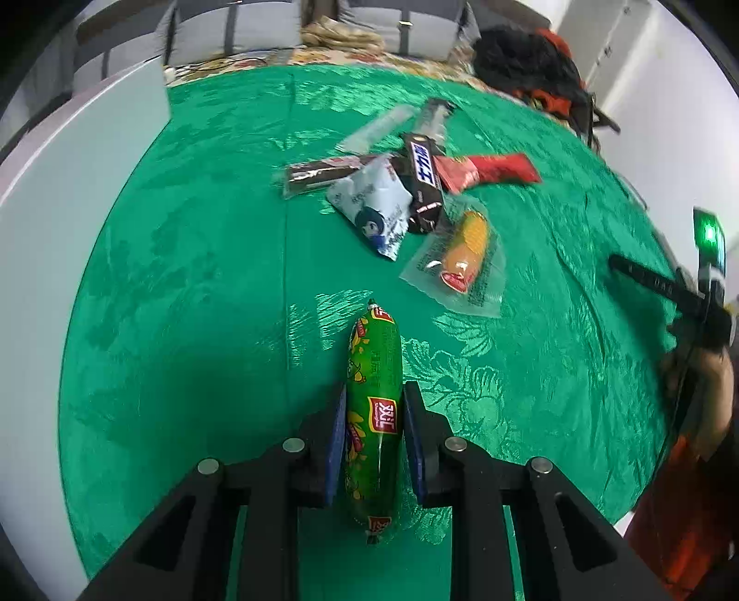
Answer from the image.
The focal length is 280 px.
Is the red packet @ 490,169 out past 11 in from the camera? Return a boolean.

False

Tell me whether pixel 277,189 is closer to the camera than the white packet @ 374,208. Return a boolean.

False

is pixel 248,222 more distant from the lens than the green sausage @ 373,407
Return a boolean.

True

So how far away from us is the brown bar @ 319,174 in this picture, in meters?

About 0.179 m.

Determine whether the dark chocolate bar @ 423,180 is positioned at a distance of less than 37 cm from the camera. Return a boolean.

True

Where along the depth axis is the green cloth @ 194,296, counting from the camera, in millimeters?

About 138 mm.

